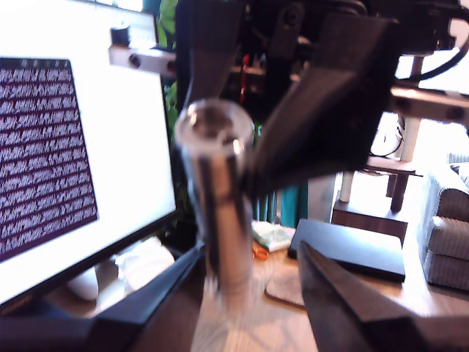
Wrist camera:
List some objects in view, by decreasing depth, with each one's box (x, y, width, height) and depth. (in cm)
- green white packet: [252, 221, 41, 31]; 72.0 cm
- orange scissors: [252, 246, 17, 14]; 68.2 cm
- black laptop: [288, 219, 117, 63]; 67.3 cm
- white computer mouse: [67, 267, 32, 34]; 52.6 cm
- computer monitor: [0, 0, 176, 315]; 42.1 cm

